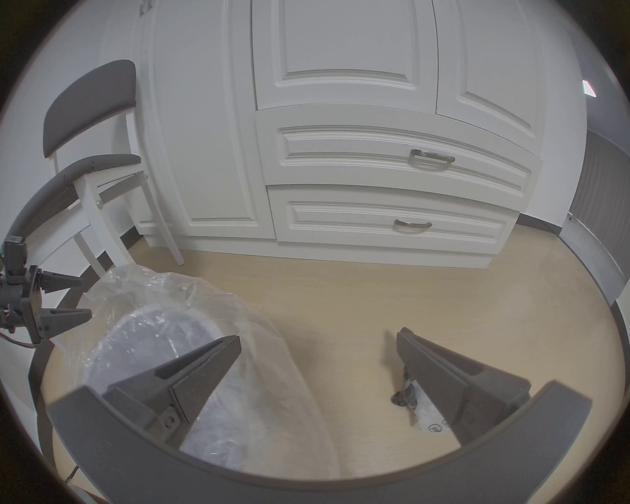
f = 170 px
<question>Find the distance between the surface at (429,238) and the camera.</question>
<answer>~447 mm</answer>
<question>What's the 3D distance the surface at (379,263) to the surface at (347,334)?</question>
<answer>~275 mm</answer>
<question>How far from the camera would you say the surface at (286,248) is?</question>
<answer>~566 mm</answer>
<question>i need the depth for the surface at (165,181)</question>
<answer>~439 mm</answer>
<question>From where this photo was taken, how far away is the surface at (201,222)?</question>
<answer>~538 mm</answer>
